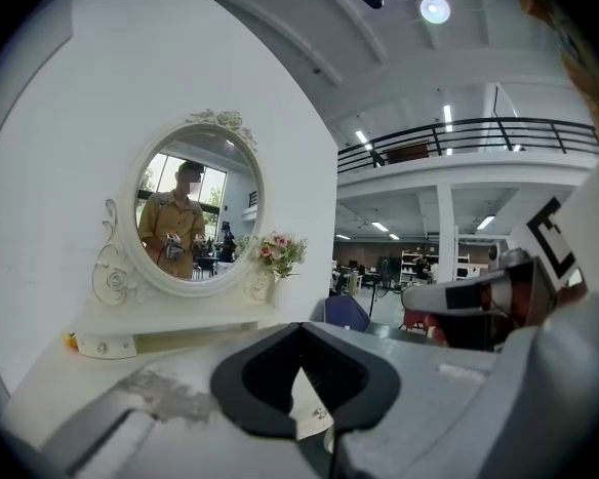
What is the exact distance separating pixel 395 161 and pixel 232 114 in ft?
10.365

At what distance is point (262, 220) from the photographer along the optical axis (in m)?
0.619

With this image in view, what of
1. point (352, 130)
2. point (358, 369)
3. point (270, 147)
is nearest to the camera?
point (358, 369)

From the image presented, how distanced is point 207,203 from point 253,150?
0.958 ft

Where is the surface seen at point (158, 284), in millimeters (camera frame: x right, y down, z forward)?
(-427, 137, 358)

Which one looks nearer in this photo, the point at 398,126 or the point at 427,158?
the point at 427,158

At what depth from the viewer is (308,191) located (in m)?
0.874

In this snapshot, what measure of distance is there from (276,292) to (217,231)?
1.070 feet

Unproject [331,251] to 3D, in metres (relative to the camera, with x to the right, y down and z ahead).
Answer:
(0.232, 0.088, 1.093)

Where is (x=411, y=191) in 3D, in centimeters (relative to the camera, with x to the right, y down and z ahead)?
(189.5, -81.6, 224.0)

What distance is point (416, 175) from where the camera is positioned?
81.52 inches

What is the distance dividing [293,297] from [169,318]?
22.89 inches

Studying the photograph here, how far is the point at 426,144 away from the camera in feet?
6.959

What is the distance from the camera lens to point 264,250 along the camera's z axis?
52.6cm

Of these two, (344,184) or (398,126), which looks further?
(398,126)

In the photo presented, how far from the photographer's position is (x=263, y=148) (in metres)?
0.620

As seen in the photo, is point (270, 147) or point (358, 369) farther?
point (270, 147)

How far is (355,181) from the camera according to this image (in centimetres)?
278.5

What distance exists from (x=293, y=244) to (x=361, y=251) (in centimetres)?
496.4

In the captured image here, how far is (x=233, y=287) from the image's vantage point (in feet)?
1.766

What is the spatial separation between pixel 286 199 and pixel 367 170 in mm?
2574

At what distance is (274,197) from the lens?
67.6 centimetres

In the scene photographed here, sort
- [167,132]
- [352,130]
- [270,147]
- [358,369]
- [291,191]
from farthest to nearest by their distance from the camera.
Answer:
[352,130]
[291,191]
[270,147]
[167,132]
[358,369]
